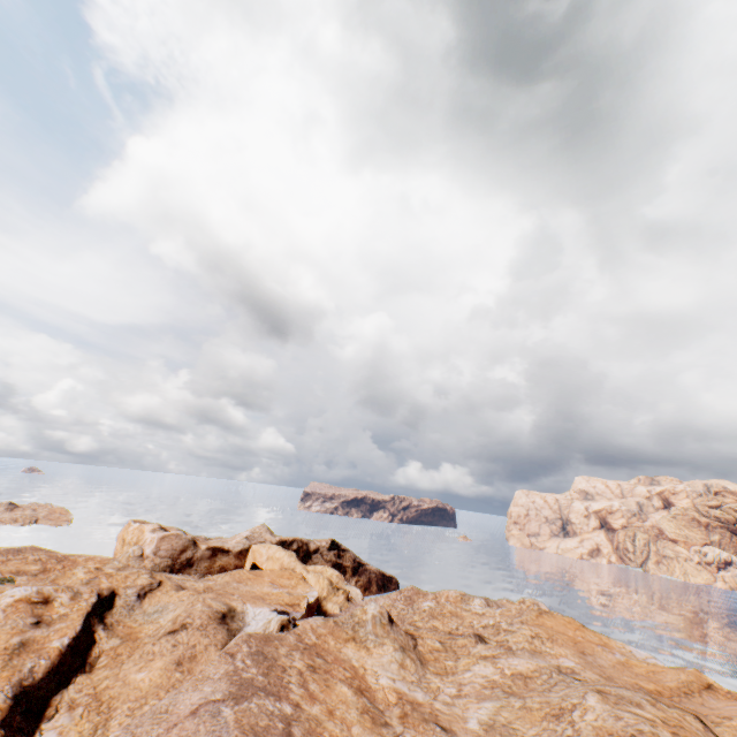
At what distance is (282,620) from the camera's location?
26703 millimetres

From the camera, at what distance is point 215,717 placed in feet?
52.3

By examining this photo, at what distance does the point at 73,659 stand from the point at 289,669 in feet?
45.8

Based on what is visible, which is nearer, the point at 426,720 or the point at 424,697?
the point at 426,720

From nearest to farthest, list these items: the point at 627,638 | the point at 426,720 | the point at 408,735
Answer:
1. the point at 408,735
2. the point at 426,720
3. the point at 627,638

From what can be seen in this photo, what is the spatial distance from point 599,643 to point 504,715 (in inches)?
697

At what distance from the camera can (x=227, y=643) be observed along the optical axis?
24938mm

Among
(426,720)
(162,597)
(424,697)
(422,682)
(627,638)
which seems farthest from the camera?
(627,638)

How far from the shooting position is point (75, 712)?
19.6 m

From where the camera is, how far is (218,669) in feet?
65.2

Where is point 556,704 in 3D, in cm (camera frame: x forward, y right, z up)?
(2050, 1047, -1867)

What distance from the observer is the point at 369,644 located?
2700cm

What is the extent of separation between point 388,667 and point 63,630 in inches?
848

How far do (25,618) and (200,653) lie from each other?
1236 centimetres

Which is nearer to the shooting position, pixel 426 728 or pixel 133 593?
pixel 426 728

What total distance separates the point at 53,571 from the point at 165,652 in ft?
110

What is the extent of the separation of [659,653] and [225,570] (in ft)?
244

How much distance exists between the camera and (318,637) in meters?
26.7

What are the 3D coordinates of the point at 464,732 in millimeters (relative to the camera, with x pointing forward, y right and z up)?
(19469, 5080, -19256)

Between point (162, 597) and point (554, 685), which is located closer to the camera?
point (554, 685)

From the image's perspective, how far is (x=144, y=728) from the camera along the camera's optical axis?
16984 mm

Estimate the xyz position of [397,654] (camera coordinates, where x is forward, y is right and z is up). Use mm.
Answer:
(26266, 2093, -20397)

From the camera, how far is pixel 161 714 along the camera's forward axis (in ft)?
57.2
